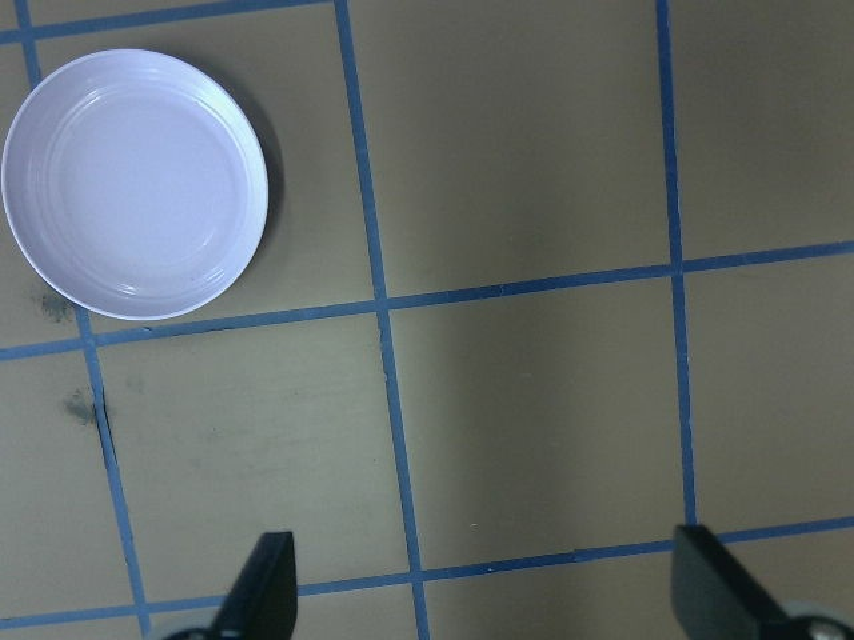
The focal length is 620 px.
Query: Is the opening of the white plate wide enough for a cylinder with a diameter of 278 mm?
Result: No
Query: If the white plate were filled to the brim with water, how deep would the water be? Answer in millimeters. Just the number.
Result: 20
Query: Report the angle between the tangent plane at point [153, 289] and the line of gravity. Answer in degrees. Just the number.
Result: 67
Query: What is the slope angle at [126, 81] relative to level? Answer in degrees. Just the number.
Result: 26
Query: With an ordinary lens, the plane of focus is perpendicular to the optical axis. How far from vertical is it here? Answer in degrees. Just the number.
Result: 81
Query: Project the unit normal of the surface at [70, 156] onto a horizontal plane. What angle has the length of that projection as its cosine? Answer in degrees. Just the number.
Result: 81
